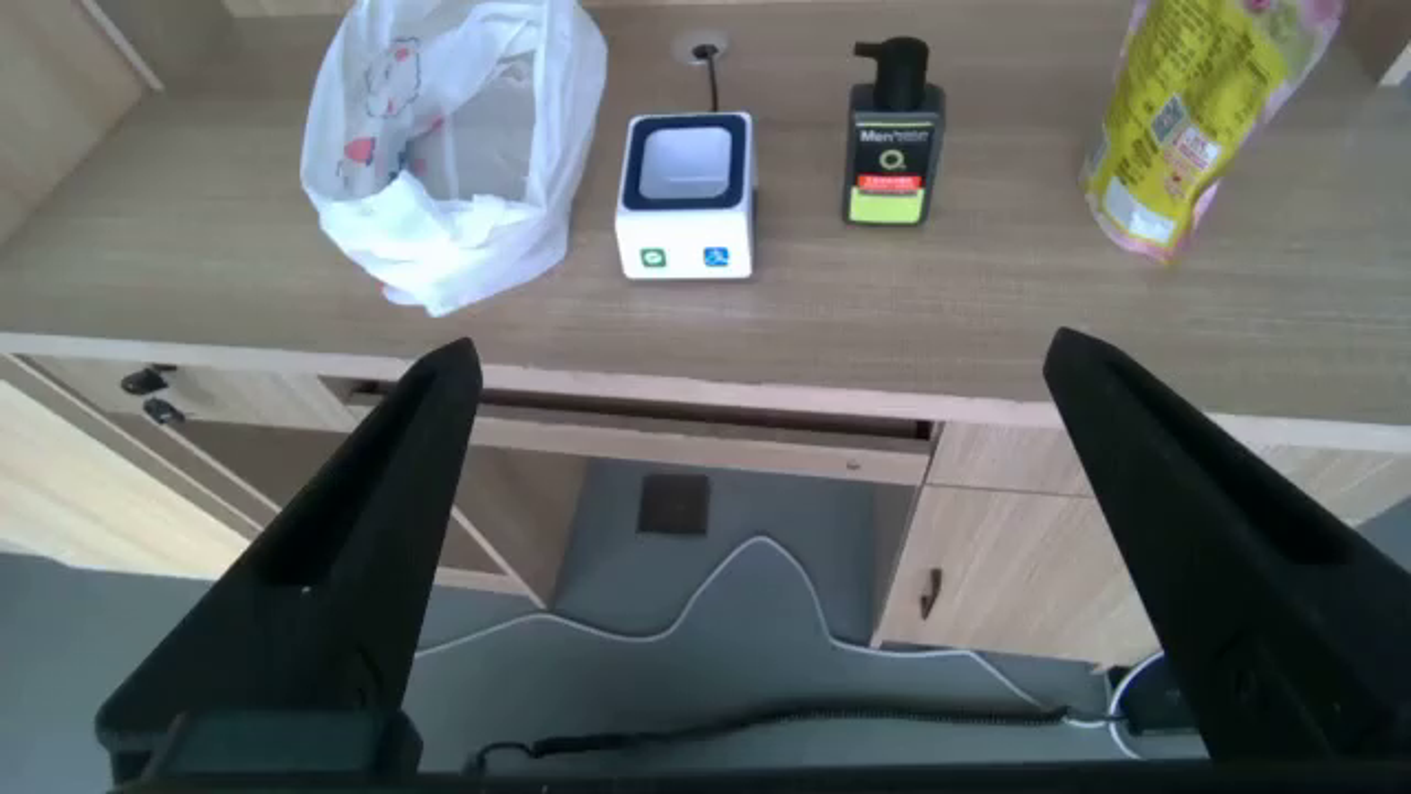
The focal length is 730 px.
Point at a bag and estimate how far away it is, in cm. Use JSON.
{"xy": [457, 89], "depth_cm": 69.0}
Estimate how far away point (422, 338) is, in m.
0.536
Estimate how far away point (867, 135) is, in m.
0.484
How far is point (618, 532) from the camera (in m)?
1.191
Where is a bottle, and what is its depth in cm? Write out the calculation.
Pixel: (898, 102)
Edges: (850, 128), (942, 135)
Span in pixels = sqrt((942 - 850)^2 + (135 - 128)^2) = 92 px
Physical span: about 6.0 cm
Distance from the camera = focal length * physical span / span in pixels = 730 * 6.0 / 92 = 47.6 cm
